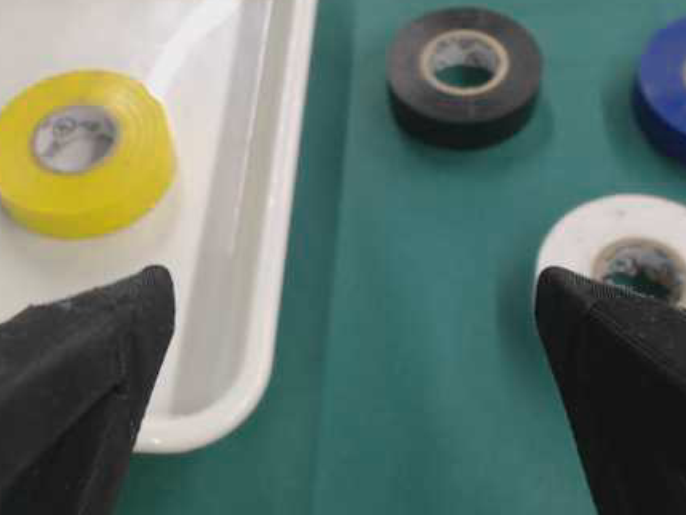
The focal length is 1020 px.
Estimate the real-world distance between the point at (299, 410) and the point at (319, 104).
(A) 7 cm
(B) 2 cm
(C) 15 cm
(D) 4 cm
C
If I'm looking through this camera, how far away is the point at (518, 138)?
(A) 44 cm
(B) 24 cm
A
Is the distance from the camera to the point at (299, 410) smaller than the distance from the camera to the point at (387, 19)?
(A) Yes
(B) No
A
